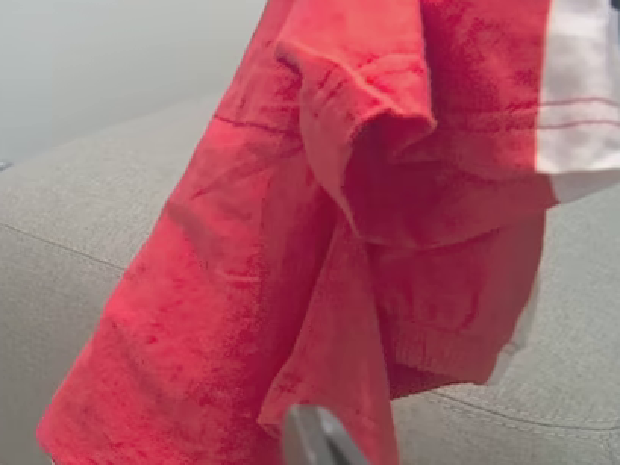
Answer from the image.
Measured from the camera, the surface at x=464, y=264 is 20.0 centimeters away.
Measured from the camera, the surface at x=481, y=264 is 19.9 centimeters away.
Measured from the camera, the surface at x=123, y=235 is 50.5 centimeters away.
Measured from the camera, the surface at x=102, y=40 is 104.8 centimeters away.
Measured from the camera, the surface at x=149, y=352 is 22.9 centimeters away.
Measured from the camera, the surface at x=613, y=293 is 48.8 centimeters away.
